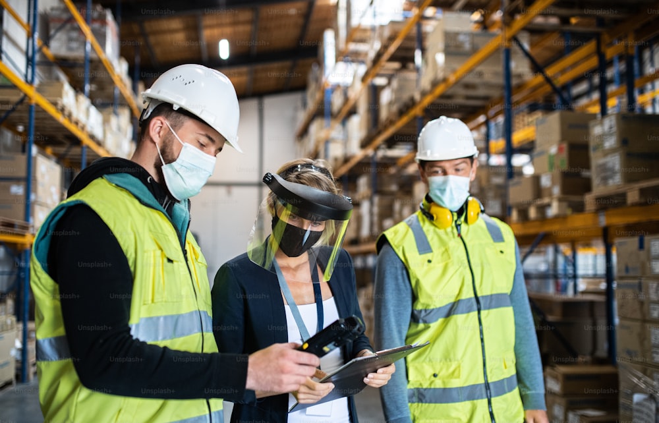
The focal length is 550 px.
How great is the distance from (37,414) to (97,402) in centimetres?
539

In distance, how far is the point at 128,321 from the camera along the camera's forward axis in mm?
1333

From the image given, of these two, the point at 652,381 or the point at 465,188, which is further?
the point at 652,381

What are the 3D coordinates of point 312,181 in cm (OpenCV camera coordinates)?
(-7, -12, 219)

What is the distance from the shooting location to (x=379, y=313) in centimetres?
242

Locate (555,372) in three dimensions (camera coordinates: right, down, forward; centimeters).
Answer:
(194, 139, 476)

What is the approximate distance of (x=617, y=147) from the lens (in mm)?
4145

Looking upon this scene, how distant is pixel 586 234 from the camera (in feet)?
19.7

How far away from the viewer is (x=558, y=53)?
12227 millimetres

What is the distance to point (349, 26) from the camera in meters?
11.1

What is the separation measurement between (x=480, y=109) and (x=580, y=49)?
94.7 inches

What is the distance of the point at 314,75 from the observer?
57.6ft

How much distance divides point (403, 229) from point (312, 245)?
24.5 inches

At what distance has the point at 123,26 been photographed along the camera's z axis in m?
13.2

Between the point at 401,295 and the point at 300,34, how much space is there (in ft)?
51.9

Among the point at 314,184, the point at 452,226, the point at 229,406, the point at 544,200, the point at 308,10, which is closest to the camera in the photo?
the point at 314,184

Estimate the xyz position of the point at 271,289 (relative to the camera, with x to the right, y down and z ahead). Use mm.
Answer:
(-221, 299, 2117)

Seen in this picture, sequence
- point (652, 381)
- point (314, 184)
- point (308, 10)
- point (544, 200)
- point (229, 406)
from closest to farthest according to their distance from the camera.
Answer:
1. point (314, 184)
2. point (652, 381)
3. point (544, 200)
4. point (229, 406)
5. point (308, 10)

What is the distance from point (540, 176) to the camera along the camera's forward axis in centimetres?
524

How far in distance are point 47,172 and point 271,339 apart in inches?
281

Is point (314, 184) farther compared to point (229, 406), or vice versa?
point (229, 406)

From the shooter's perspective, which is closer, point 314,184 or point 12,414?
point 314,184

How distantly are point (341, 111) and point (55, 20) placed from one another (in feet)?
20.2
